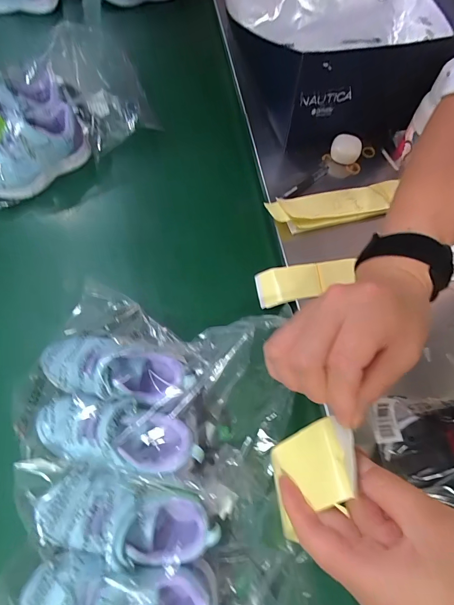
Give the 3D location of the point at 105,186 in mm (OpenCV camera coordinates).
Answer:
(-199, -181, 551)

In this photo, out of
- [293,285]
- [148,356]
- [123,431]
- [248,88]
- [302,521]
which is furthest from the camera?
[248,88]

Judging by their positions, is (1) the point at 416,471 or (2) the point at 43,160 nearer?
(1) the point at 416,471

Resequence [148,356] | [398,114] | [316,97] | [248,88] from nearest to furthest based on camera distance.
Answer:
[148,356], [316,97], [398,114], [248,88]

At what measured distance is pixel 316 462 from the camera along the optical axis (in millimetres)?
214

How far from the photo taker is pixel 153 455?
310 mm

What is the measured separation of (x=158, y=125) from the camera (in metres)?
0.574

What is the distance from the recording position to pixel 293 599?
270 millimetres

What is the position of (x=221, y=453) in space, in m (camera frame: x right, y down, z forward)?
(-0.007, 0.176, 0.358)

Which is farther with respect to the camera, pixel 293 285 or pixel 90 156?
pixel 90 156

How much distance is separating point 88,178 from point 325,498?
567 mm

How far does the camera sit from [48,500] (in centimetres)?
29.6

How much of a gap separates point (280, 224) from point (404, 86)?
0.272 metres

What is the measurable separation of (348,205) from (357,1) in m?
0.375

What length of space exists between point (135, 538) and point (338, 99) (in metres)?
0.616

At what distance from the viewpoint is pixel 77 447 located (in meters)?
0.322

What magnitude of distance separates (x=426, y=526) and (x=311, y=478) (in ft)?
0.228

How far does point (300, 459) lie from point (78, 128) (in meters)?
0.560

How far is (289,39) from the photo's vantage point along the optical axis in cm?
60.0

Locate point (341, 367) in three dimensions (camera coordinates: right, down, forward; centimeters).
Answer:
(6.4, 3.9, 18.4)

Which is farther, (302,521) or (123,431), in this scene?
(123,431)

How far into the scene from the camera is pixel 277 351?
8.10 inches

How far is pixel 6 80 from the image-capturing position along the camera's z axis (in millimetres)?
522
